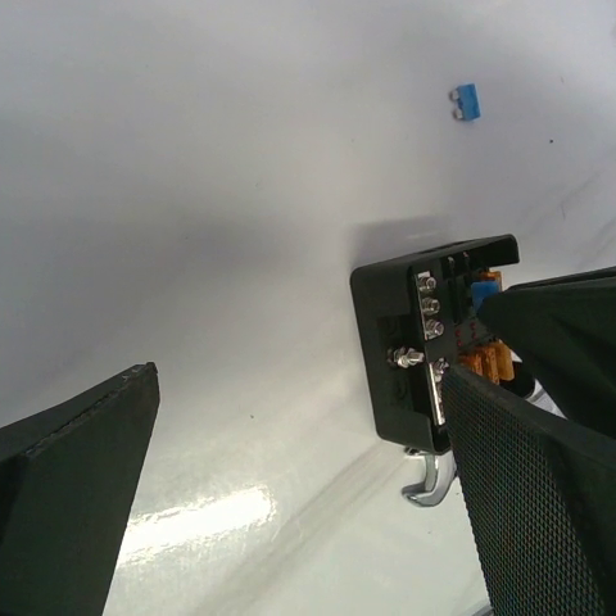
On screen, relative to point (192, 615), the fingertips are higher.
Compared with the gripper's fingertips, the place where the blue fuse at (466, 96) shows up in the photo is higher.
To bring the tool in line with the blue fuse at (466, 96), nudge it right.
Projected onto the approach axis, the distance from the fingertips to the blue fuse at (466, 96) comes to 7.3 inches.
